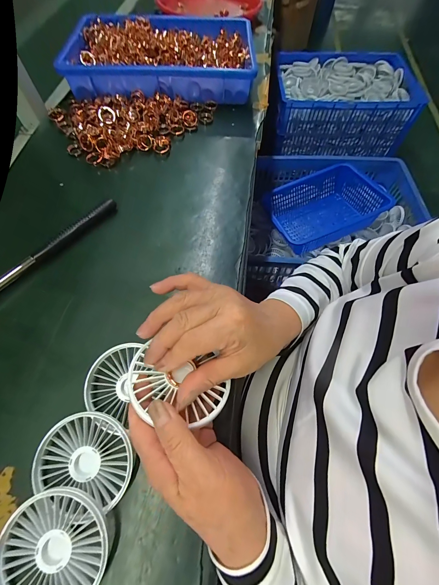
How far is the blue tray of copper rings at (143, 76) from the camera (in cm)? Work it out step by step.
Edge pixels: (57, 56), (256, 62)
Real size ~ 41.1 cm
Size in the image = sqrt((256 - 57)**2 + (62 - 56)**2) = 199 px
Focal length ~ 260 px
Depth = focal length * real size / size in the image = 260 * 41.1 / 199 = 53.7 cm
